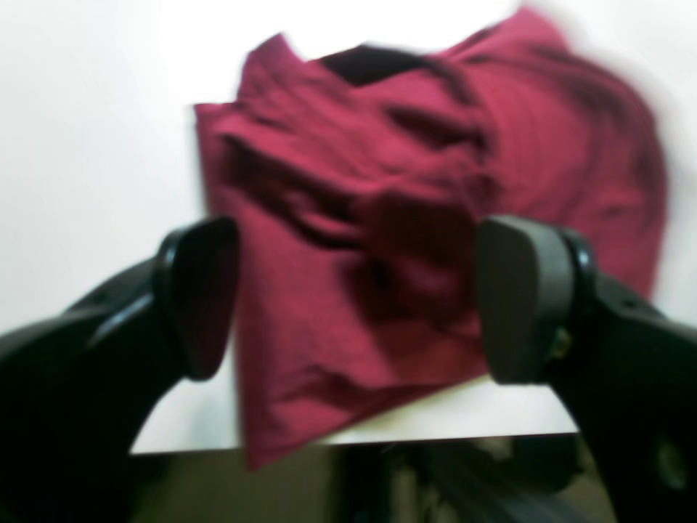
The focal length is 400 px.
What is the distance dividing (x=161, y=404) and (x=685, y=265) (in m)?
0.34

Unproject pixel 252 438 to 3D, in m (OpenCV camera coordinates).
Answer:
(-0.045, 0.082, 0.184)

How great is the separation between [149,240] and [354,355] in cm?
11.4

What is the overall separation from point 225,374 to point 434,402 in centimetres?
11.2

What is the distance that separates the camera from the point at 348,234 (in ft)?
0.66

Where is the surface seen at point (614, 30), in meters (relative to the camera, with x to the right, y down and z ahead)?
(0.178, -0.154, 0.256)

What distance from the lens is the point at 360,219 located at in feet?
0.65

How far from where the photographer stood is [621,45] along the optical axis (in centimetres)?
25.7

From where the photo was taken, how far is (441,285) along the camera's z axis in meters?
0.20

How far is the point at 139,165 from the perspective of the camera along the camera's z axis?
19.3 centimetres

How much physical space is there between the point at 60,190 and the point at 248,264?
0.299 feet

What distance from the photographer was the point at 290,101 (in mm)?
207

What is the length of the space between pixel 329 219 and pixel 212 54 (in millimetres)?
102

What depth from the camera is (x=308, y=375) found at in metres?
0.19

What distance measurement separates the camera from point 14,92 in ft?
0.61

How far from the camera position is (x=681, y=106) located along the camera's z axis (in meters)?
0.27

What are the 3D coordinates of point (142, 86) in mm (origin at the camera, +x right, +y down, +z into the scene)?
(-100, -85, 196)

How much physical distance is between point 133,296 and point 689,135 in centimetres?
35.3
